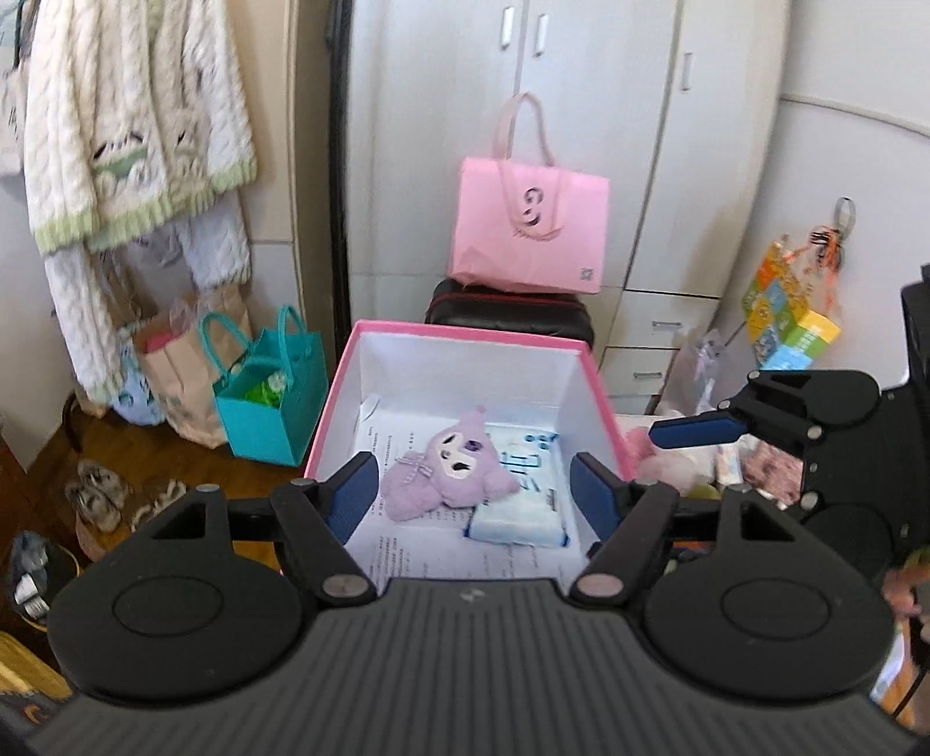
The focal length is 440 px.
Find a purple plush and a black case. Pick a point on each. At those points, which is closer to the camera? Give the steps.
Purple plush: pixel (460, 471), depth ~ 33.2 cm
Black case: pixel (563, 316), depth ~ 91.2 cm
Compare the depths: 33.2 < 91.2
Closer to the camera: purple plush
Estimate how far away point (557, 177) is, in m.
0.843
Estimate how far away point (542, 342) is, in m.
0.386
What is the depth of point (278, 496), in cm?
9.2
